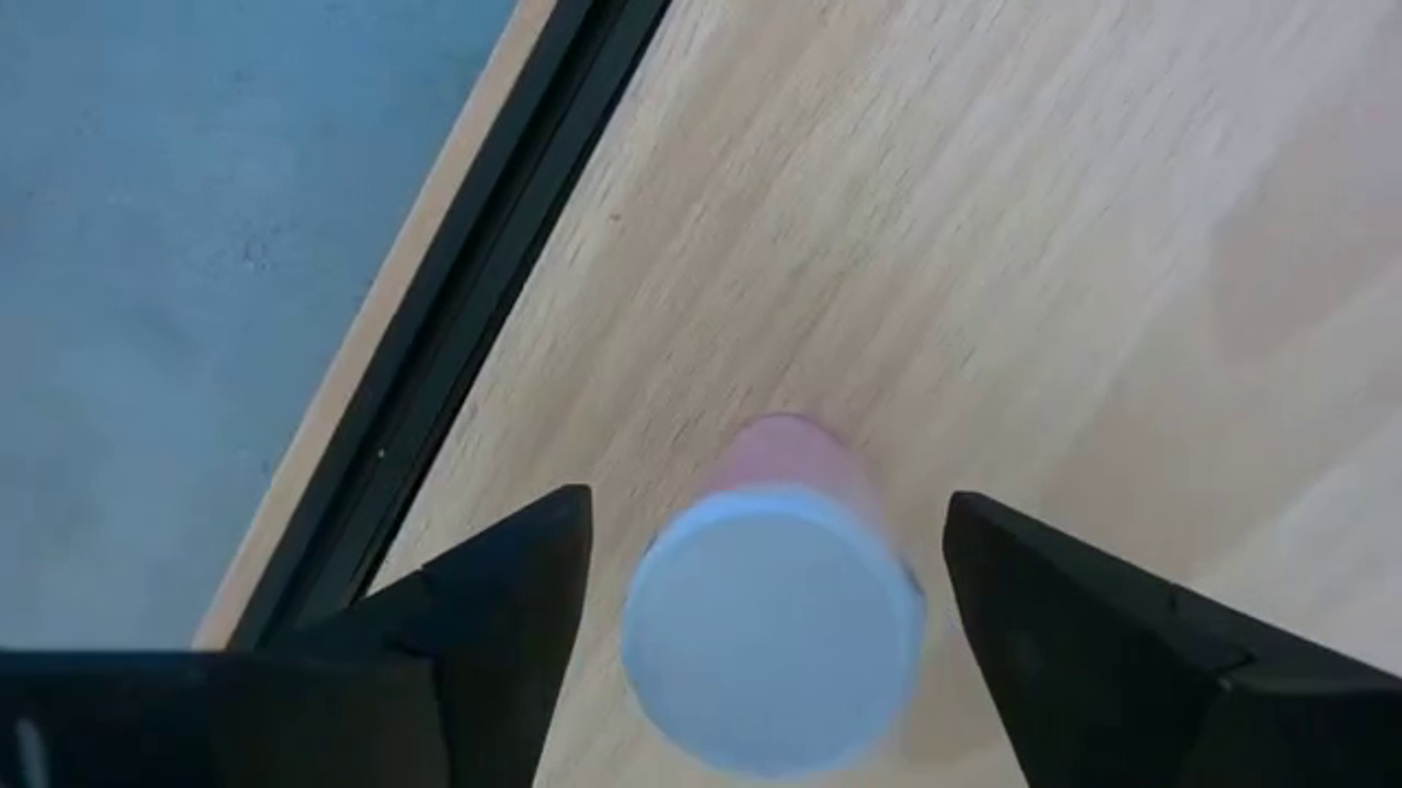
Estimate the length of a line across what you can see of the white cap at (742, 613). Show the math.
Physical size ≈ 2.6 cm
Opposite edges: (651, 550), (894, 719)
Apparent size = √((894 - 651)² + (719 - 550)²) = 296 px
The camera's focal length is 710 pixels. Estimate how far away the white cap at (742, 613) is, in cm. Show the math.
Distance = focal length × physical size / apparent size = 710 × 2.6 / 296 = 6.2 cm
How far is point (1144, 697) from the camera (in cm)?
6.4
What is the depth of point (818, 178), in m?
0.12
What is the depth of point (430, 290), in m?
0.15
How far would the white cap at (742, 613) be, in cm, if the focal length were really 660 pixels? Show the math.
Distance = focal length × physical size / apparent size = 660 × 2.6 / 296 = 5.8 cm
